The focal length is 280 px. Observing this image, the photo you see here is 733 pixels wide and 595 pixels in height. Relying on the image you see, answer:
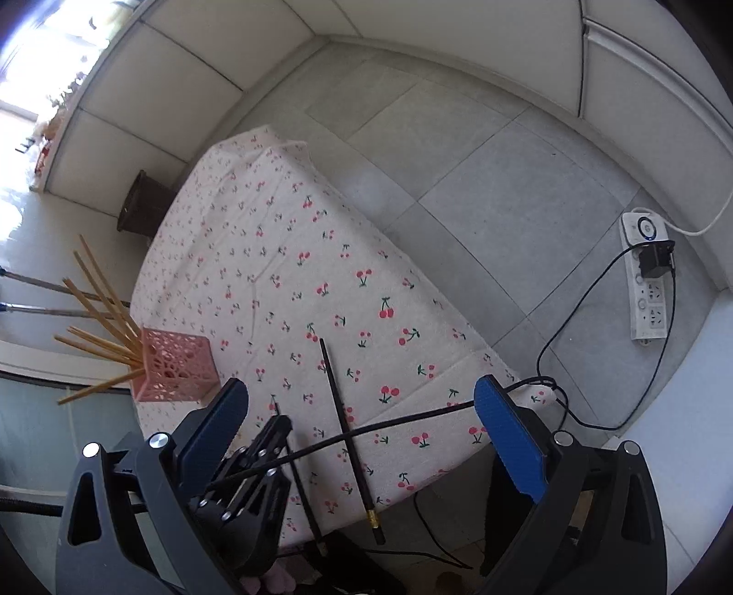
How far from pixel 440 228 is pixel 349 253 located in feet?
0.985

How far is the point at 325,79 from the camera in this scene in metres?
0.776

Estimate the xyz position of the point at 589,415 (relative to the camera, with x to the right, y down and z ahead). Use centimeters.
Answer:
(35.8, 17.8, 30.9)

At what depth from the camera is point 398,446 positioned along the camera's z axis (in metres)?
0.197

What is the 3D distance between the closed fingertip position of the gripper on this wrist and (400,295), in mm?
104

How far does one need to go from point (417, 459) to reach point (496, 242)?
0.383 metres

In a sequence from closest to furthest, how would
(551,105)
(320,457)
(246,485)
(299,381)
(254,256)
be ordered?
1. (246,485)
2. (320,457)
3. (299,381)
4. (254,256)
5. (551,105)

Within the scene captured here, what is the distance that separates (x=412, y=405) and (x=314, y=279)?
0.145 metres

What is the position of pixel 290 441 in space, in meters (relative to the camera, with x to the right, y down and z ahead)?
(-0.070, 0.135, 0.245)

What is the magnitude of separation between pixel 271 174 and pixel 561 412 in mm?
552

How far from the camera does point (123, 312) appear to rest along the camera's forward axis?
0.230 metres

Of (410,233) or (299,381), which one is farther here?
(410,233)

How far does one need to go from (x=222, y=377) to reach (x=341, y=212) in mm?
241

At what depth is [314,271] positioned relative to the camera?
0.874ft

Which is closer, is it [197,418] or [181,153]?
[197,418]

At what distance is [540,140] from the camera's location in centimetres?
41.4

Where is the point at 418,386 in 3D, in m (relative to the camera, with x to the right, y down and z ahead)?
(0.042, 0.062, 0.200)

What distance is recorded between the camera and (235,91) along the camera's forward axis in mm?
850

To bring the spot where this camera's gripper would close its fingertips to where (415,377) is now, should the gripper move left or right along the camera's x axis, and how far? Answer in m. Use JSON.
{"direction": "right", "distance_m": 0.038}

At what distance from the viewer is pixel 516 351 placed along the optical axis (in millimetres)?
394

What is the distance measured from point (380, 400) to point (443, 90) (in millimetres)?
717

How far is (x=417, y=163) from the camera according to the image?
21.16 inches

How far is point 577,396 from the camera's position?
327mm

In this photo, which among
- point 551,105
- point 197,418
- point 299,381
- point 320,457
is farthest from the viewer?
point 551,105

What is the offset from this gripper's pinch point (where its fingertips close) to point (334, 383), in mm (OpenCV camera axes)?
(-24, 32, 102)

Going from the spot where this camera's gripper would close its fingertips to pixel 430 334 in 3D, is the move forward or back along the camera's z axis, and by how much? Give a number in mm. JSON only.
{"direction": "forward", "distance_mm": 73}

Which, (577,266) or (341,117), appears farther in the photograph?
(341,117)
